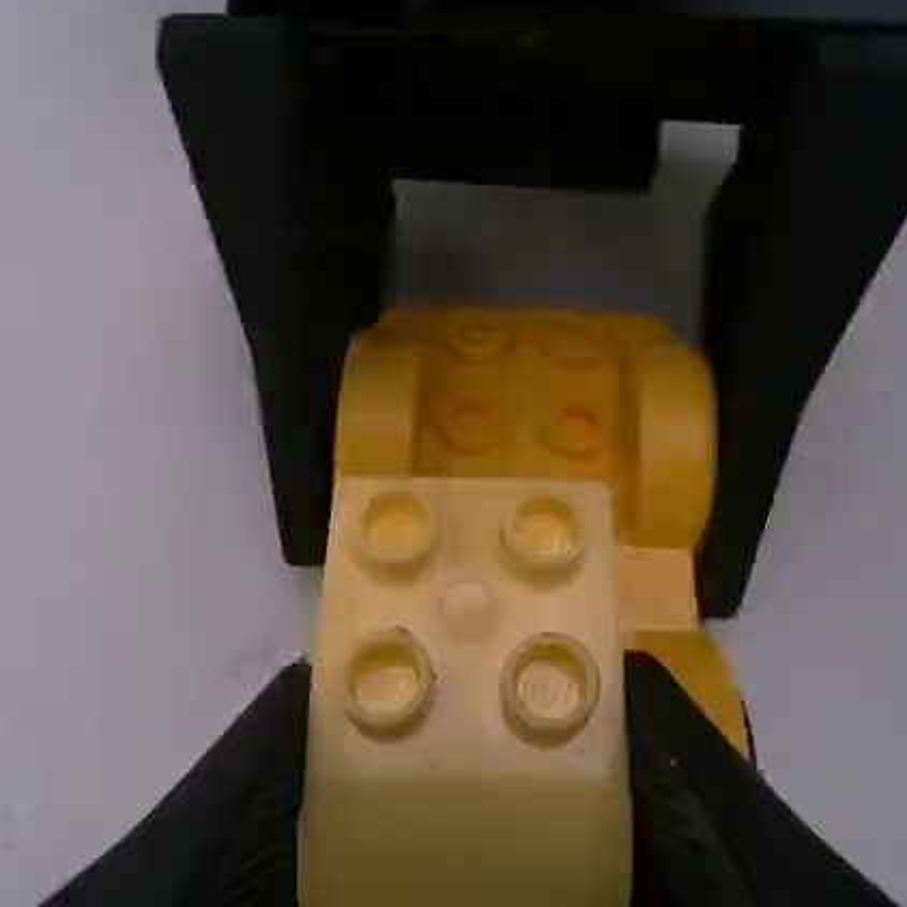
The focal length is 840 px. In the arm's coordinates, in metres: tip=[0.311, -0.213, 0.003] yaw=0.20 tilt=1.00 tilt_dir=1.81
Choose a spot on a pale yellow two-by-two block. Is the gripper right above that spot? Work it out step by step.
Pale yellow two-by-two block: pixel (469, 596)
Going straight down, the gripper lands at: (469, 703)
Error right in the image ~ 0.001 m
Error up in the image ~ 0.009 m
Image right, in the arm's axes = (cos(yaw), sin(yaw)) = (cos(0.20), sin(0.20)) = (0.980, 0.199)
Image up, in the arm's axes = (-sin(yaw), cos(yaw)) = (-0.199, 0.980)
Move = error right * image right + error up * image up = 0.001 * (0.980, 0.199) + 0.009 * (-0.199, 0.980) = (-0.001, 0.009) m
New position = tip + move = (0.311, -0.213) + (-0.001, 0.009) = (0.310, -0.204) m
Length of the move = sqrt((-0.001)**2 + 0.009**2) = 0.009 m
Lined up (within 0.02 m)? 0.009 < 0.02, so yes
